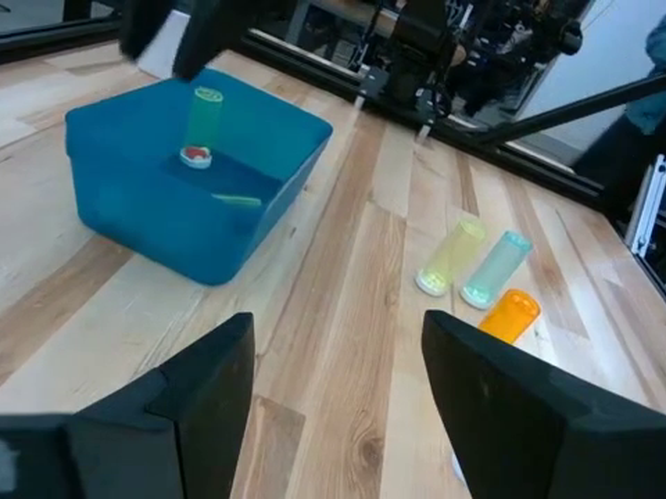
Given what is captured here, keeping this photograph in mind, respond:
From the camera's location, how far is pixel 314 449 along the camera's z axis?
0.218 meters

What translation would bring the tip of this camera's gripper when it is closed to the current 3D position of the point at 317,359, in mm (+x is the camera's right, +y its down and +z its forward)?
(-13, 45, 154)

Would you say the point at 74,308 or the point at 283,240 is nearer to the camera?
the point at 74,308

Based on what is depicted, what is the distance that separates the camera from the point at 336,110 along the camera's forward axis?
64.0 cm

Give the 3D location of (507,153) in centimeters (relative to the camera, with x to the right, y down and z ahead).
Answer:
(27.1, -15.1, 72.2)

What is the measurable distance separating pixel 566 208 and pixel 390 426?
0.554 metres

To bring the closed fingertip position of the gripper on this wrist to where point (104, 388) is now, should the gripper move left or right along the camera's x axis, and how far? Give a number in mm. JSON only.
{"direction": "left", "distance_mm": 108}

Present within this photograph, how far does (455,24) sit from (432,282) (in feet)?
1.337

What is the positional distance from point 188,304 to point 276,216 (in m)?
0.098

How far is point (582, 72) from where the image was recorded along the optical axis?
3.355m

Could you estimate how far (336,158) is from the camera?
1.662 feet

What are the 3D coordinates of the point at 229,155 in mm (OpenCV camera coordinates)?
(-98, -88, 417)

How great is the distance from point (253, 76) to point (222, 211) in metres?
0.448

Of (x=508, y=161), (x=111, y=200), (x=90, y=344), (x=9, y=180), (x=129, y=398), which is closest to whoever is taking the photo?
(x=129, y=398)

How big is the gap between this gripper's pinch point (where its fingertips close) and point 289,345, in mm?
162

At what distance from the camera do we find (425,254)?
411 mm

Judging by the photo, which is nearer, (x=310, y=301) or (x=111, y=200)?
(x=111, y=200)

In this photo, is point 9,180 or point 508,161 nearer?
point 9,180

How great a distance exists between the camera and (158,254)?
271mm

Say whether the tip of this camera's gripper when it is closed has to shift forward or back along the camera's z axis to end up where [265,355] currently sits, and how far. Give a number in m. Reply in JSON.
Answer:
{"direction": "forward", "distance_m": 0.142}

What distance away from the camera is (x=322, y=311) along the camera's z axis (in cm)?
29.9

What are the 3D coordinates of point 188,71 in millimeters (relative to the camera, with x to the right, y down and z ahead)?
(-72, -88, 218)

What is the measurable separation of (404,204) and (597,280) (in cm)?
23.5

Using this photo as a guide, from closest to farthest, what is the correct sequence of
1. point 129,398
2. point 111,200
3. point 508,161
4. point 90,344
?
point 129,398 < point 90,344 < point 111,200 < point 508,161

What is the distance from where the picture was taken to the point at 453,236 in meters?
0.348

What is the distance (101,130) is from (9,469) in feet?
0.945

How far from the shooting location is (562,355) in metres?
0.368
